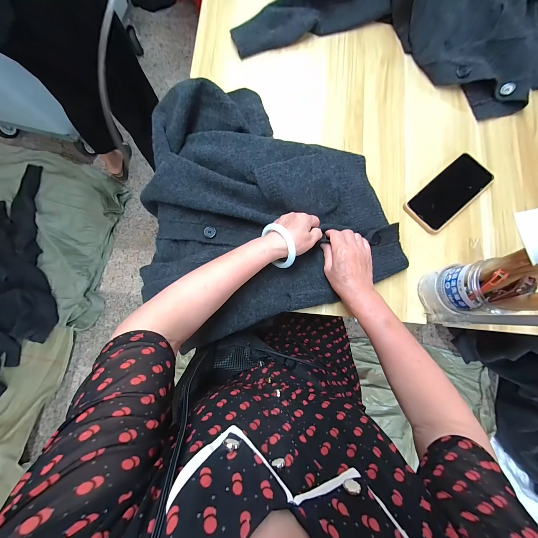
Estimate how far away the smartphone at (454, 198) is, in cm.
42.9
